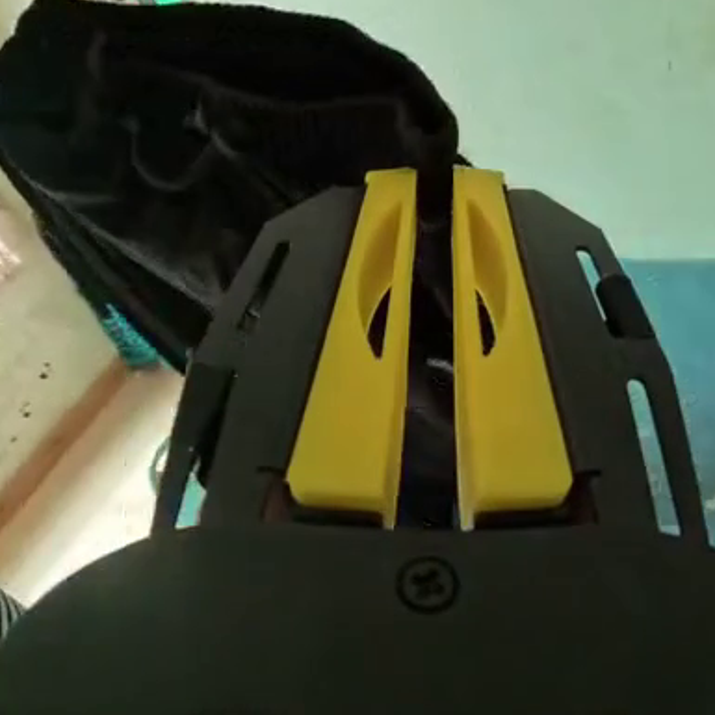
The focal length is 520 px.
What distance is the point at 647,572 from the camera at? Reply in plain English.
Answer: The photo places the point at 647,572 at a depth of 5.3 centimetres.
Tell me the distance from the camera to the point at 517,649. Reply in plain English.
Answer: The point at 517,649 appears at a camera distance of 5.2 centimetres.
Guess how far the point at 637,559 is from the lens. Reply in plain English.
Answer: The point at 637,559 appears at a camera distance of 5.5 centimetres.
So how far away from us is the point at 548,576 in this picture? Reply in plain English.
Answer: The estimated depth of the point at 548,576 from the camera is 5.6 centimetres.
